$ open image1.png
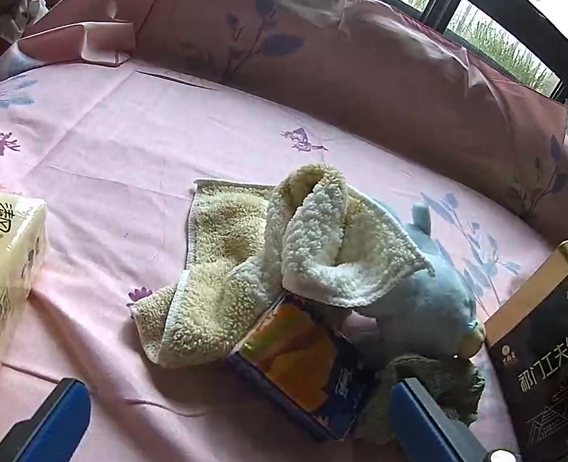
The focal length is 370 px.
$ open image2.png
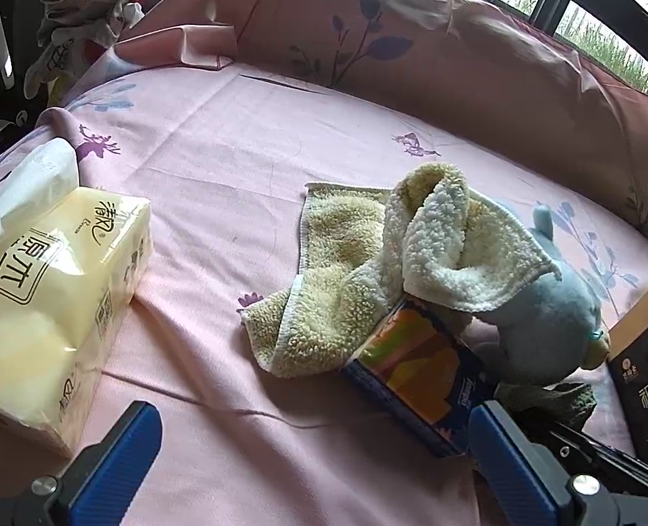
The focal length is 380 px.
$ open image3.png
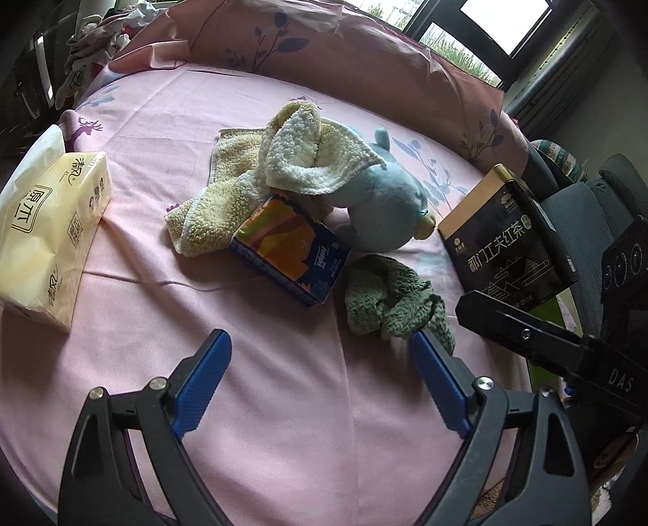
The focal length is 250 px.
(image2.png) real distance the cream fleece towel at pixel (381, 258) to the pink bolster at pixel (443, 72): 416 mm.
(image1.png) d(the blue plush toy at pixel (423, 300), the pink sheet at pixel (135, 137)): 276 mm.
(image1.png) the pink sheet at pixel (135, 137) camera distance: 314 mm.
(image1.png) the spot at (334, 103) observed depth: 539 mm.
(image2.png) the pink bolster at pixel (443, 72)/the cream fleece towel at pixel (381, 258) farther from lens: The pink bolster.
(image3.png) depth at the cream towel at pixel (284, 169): 139 mm.
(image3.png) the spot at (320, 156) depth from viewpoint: 174 mm.
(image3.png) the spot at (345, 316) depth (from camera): 181 mm.
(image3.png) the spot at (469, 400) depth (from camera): 63 mm.
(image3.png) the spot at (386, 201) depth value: 158 mm.
